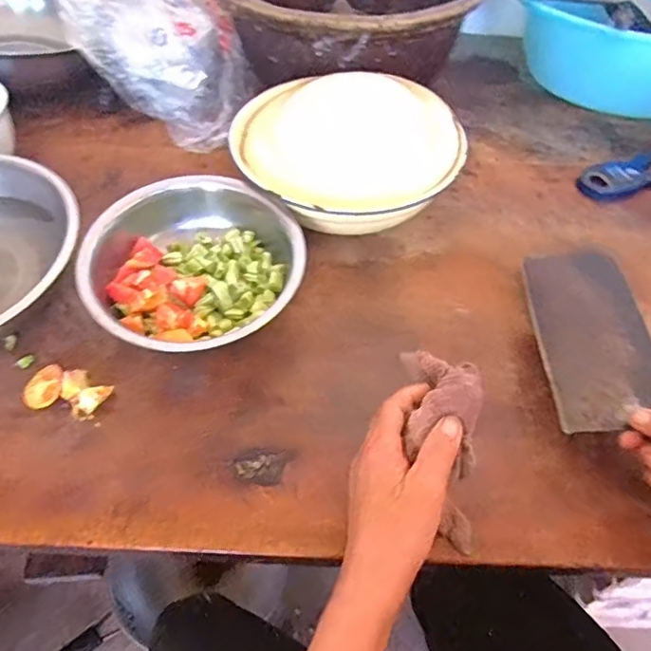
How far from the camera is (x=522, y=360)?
20.44 inches

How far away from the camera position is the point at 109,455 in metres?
0.46

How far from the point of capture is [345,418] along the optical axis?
477 millimetres

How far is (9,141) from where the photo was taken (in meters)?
0.60

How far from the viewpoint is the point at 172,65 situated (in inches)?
26.98

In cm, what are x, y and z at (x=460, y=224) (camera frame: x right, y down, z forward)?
(15.3, -11.5, 61.9)

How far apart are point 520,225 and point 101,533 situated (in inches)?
20.45

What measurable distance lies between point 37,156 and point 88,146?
0.06m

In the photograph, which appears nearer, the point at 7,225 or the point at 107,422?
the point at 107,422

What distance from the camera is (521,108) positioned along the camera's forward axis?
792mm

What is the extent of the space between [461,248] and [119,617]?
767mm

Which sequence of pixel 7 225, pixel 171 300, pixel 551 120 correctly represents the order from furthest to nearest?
pixel 551 120 → pixel 7 225 → pixel 171 300

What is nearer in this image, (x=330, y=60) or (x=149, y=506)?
(x=149, y=506)

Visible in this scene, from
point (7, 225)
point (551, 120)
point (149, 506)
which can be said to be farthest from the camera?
point (551, 120)

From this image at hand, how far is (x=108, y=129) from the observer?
714 mm

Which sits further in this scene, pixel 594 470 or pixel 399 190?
pixel 399 190

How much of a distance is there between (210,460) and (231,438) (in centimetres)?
2.5

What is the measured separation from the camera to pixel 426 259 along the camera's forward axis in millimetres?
589

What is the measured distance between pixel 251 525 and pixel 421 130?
1.432 feet

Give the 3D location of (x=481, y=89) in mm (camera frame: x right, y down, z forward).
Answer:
(236, -357, 827)

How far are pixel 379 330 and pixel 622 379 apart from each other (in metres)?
0.21

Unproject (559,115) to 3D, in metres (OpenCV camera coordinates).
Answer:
(0.335, -0.301, 0.782)

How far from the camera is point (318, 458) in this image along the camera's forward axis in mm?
459
